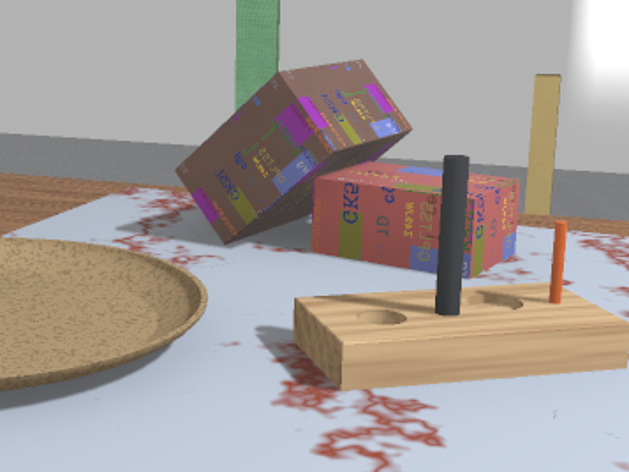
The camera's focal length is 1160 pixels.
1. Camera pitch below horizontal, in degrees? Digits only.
14
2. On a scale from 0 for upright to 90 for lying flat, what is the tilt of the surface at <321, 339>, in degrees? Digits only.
1
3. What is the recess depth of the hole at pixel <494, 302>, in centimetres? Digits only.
0.4
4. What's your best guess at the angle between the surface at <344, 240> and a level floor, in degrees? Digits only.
90
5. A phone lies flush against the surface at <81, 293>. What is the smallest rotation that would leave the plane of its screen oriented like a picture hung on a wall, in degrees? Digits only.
90
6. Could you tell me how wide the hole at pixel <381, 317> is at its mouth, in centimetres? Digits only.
1.8
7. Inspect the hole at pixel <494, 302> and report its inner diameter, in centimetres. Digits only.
2.1
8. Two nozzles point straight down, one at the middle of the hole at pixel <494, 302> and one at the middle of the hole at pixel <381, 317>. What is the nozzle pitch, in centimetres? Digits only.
5.0
